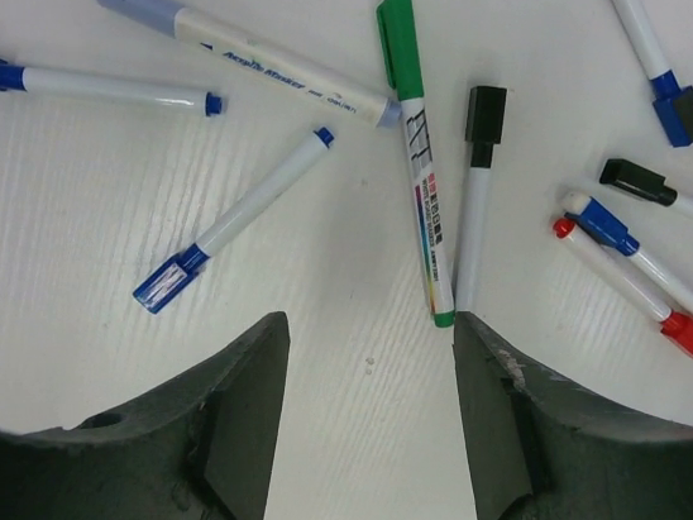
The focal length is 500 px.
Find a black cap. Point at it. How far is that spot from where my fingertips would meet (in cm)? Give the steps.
Where the fingertips would meet: at (369, 324), depth ≈ 14.9 cm
Black cap: at (483, 113), depth ≈ 20.2 cm
Forward = object depth − fingertip depth = 20.2 − 14.9 = 5.3 cm
Right of the fingertips ≈ 4.6 cm
Down from the fingertips ≈ -8.0 cm
Distance = √(forward² + right² + down²) = √(5.3² + 4.6² + (-8.0)²) = 10.6 cm
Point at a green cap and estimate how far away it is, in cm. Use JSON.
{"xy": [395, 41], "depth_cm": 19.4}
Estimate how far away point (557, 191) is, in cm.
22.3
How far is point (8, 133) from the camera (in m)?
0.191
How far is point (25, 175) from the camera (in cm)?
19.5
